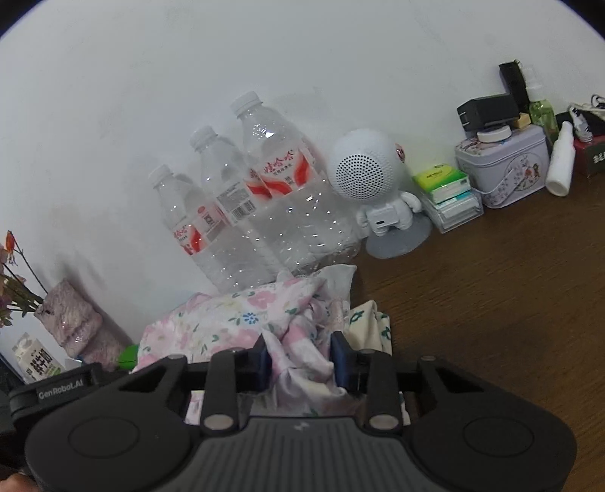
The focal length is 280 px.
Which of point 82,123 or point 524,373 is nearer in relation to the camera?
point 524,373

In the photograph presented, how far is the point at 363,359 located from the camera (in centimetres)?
9.8

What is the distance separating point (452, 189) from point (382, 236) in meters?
0.093

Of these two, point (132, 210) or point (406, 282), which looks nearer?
point (406, 282)

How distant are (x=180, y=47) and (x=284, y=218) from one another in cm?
25.9

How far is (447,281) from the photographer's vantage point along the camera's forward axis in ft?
0.681

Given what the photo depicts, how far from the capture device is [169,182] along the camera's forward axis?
0.310 meters

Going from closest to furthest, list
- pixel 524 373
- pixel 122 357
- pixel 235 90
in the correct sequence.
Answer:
1. pixel 524 373
2. pixel 235 90
3. pixel 122 357

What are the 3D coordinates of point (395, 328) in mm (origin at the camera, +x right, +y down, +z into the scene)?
(71, 42, 204)

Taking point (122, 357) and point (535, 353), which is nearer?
point (535, 353)

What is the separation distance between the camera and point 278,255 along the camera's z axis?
341 mm

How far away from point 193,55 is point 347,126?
0.686 feet

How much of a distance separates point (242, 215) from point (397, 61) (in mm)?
253

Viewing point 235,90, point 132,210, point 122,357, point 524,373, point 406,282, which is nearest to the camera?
point 524,373

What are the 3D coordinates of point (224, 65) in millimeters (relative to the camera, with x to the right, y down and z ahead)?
(-91, -241, 253)

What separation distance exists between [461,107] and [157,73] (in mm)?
372

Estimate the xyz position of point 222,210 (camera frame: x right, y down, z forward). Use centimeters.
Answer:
(-9.1, -7.2, 30.9)

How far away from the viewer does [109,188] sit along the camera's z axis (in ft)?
1.184

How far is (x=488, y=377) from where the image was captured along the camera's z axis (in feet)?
0.421

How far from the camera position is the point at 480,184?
235 millimetres

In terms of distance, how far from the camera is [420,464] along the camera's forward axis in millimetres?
42

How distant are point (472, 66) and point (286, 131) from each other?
9.41 inches

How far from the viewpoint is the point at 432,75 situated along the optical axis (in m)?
0.234
